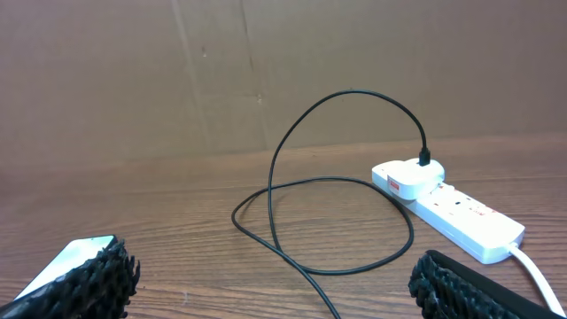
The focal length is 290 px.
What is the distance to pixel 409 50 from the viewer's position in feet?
1.743

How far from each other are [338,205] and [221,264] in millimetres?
188

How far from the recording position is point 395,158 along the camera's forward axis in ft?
1.754

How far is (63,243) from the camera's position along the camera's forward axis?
447mm

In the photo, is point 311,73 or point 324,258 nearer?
point 324,258

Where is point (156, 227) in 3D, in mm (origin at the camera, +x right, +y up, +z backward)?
(-195, -108, -449)

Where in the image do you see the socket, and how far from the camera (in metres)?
(456, 213), 0.340 metres

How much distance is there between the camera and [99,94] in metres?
0.678

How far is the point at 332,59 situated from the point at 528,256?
426 mm

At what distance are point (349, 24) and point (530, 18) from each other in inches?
11.69

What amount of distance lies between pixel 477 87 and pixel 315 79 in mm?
306

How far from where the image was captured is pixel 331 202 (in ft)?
1.443

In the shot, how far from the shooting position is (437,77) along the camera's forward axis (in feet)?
1.783

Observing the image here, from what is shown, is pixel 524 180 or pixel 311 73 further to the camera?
pixel 311 73

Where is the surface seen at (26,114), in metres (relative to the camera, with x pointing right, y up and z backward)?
(-0.663, 0.113, -0.740)

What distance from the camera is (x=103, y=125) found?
0.712 meters

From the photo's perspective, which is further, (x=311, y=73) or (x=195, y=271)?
(x=311, y=73)

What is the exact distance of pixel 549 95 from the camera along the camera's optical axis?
0.525 m
